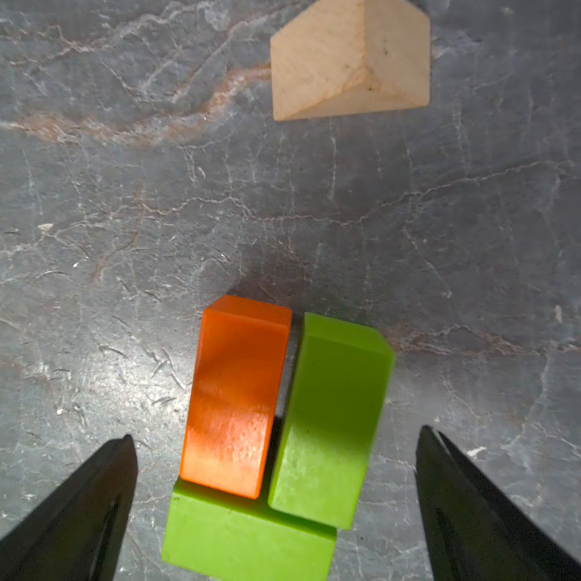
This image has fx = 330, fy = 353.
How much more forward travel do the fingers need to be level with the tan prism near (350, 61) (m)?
0.055 m ahead.
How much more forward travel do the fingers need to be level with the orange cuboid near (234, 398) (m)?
0.015 m ahead.
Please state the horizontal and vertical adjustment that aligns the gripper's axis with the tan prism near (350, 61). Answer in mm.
It's 21 mm right and 100 mm up in the gripper's frame.
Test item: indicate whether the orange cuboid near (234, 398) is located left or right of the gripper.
I'm going with left.
